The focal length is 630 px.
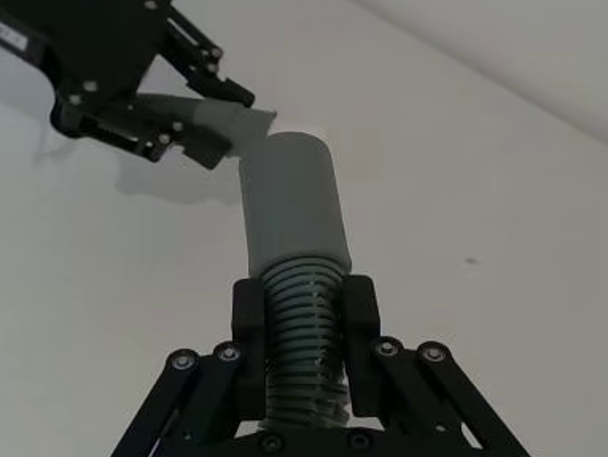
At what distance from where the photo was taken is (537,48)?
0.52 metres

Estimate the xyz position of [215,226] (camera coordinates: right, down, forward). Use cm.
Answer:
(-5.7, -0.1, 40.1)

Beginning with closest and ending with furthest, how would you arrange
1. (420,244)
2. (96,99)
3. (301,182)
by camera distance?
1. (301,182)
2. (96,99)
3. (420,244)

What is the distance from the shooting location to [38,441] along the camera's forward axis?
1.029 ft

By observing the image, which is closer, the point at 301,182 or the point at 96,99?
the point at 301,182

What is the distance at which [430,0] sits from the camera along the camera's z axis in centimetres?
58.0

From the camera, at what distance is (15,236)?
40.8 cm

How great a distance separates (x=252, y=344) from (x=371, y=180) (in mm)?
288

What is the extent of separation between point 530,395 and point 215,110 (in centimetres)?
21.4

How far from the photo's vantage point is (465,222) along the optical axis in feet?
1.35

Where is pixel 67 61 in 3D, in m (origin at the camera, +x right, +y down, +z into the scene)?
(-0.103, -0.073, 0.268)

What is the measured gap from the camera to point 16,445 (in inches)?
12.26

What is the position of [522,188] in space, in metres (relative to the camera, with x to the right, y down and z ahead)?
(0.150, -0.027, 0.437)

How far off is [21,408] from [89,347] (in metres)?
0.05

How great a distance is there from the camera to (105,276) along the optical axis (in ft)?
1.26

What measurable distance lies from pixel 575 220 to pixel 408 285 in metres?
0.13

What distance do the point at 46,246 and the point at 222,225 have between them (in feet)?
0.38

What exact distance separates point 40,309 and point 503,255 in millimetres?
283

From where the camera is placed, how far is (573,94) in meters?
0.51

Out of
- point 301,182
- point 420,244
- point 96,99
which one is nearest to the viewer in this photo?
point 301,182

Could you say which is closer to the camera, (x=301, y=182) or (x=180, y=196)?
(x=301, y=182)

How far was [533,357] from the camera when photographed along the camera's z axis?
0.34 m
